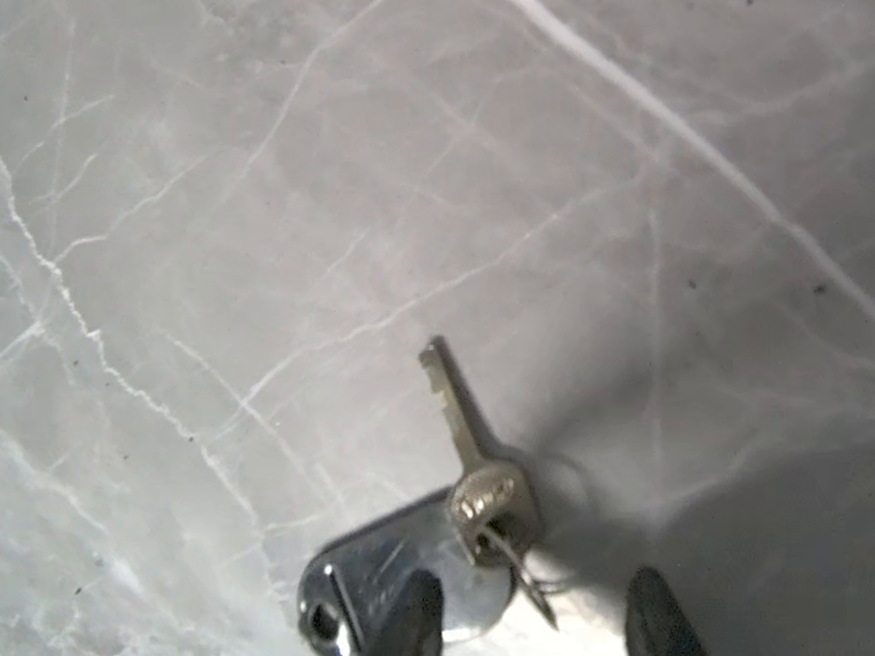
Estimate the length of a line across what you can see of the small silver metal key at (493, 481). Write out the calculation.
Physical size ≈ 1.4 cm
Edge pixels: (448, 495), (523, 472)
Size in the image = √((523 - 448)² + (495 - 472)²) = 78 px
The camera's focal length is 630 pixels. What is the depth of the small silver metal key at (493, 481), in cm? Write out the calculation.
Depth = focal length × physical size / size in the image = 630 × 1.4 / 78 = 11.3 cm
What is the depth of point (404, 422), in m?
0.114
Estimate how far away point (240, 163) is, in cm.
12.5
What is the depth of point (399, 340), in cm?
11.4
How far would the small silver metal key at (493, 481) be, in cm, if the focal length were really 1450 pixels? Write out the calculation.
Depth = focal length × physical size / size in the image = 1450 × 1.4 / 78 = 26.0 cm
